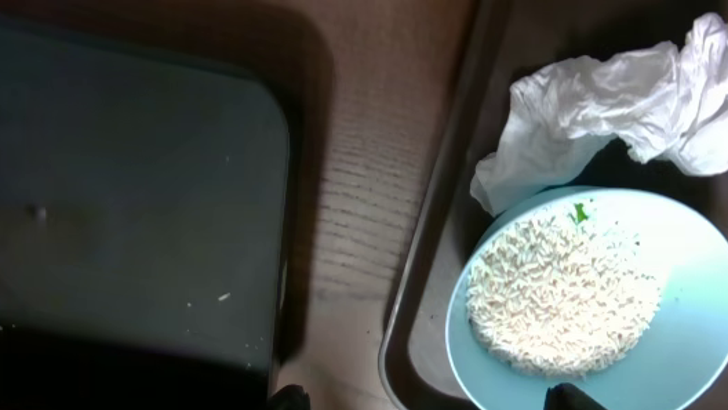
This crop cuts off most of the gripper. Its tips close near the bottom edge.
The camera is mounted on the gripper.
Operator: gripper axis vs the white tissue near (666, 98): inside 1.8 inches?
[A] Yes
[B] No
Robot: B
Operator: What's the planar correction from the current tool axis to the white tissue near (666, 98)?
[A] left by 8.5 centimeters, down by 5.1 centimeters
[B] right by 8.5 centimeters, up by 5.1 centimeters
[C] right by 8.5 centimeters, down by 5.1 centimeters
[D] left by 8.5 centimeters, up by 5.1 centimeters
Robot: B
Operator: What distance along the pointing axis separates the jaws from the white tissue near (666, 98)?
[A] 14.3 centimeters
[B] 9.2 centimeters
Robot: B
